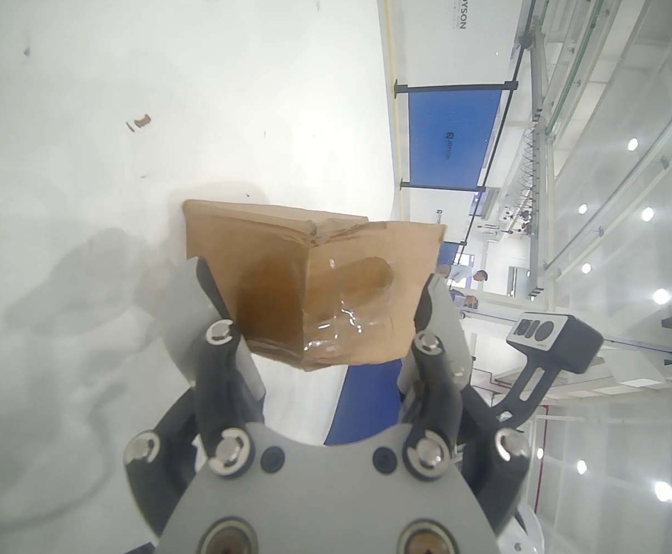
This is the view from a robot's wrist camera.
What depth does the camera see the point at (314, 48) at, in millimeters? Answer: Roughly 225 mm from the viewpoint.
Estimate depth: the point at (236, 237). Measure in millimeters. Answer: 122 mm from the camera.
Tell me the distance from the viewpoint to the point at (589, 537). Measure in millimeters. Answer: Looks like 3496 mm.
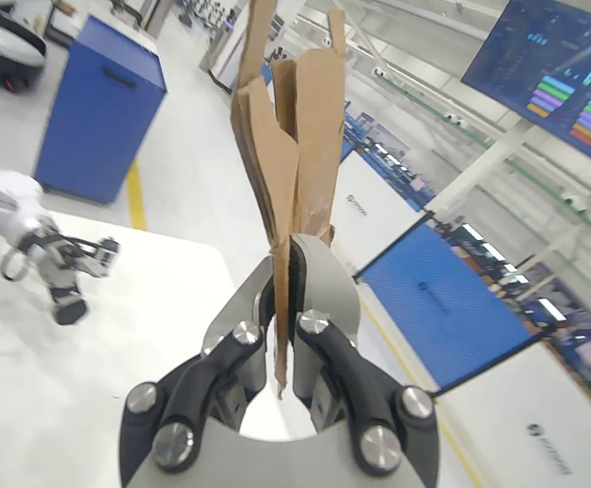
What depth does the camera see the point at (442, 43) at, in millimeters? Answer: Roughly 4353 mm from the viewpoint.
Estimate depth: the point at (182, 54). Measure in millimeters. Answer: 5403 mm from the camera.
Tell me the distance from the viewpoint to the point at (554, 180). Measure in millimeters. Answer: Looks like 3447 mm.
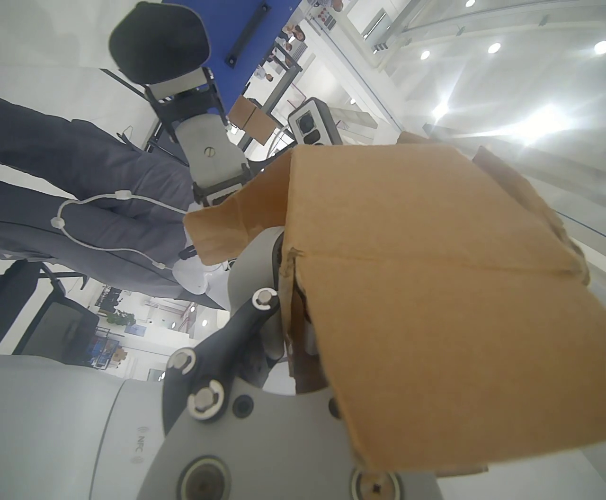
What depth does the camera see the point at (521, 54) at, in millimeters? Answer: Roughly 3052 mm from the viewpoint.
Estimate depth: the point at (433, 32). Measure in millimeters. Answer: 4093 mm from the camera.
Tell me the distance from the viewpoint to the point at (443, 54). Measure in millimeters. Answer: Looks like 4090 mm.
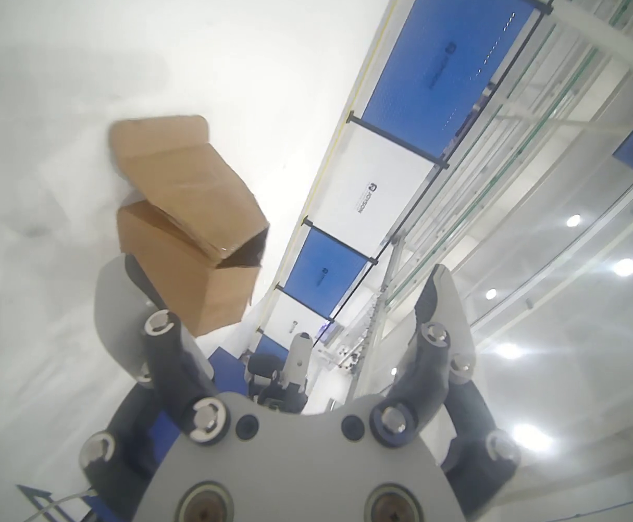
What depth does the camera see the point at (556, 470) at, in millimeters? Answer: Roughly 3192 mm from the viewpoint.
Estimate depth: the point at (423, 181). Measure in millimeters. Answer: 2723 mm from the camera.
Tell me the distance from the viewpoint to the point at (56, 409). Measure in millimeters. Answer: Looks like 200 mm.
